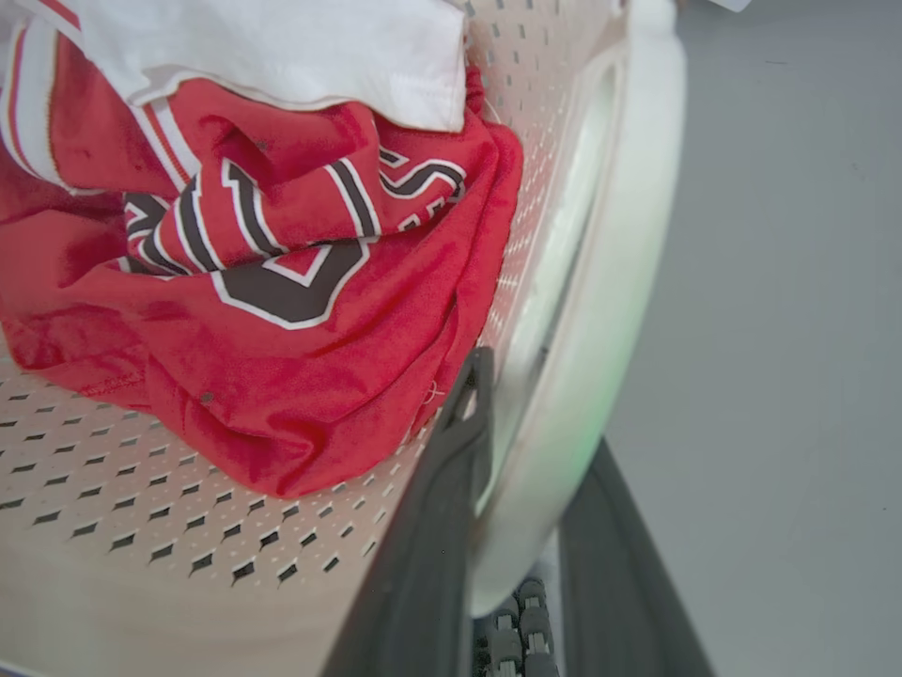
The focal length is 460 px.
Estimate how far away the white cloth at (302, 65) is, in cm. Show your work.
Actual size ≈ 13.0 cm
Edge pixels: (98, 65), (463, 65)
Size in the image = 463 - 98 = 365 px
Depth = focal length · actual size / size in the image = 460 · 13.0 / 365 = 16.4 cm
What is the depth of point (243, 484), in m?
0.177
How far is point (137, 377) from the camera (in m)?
0.196
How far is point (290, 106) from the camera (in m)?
0.174
